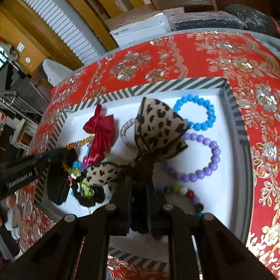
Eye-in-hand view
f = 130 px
* **measured depth of the spot at pixel 55,96:** 0.478m.
* **depth of the spot at pixel 130,127:** 0.206m.
* **less depth (the spot at pixel 189,221 vs the spot at pixel 167,172):** The spot at pixel 189,221.
* **the spot at pixel 42,81 z distance from camera:** 0.920m.
